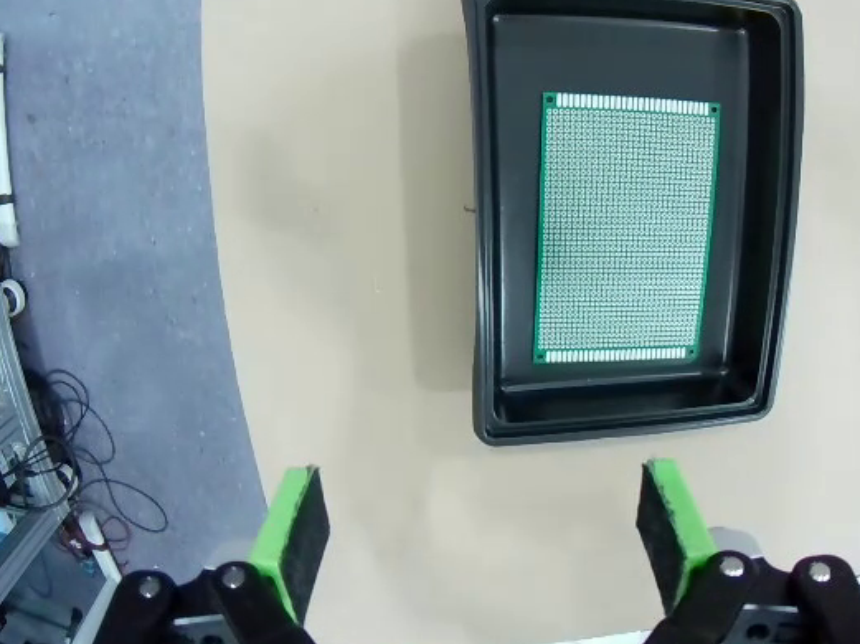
### Suppose the image is cut down the middle and the two halves trade places. Would the grid-textured green board at (626, 161) then sit in the left-hand half?
Yes

### If this image were projected onto a see-through screen, is the grid-textured green board at (626, 161) on the left or right for viewers on the projector's side?
Right

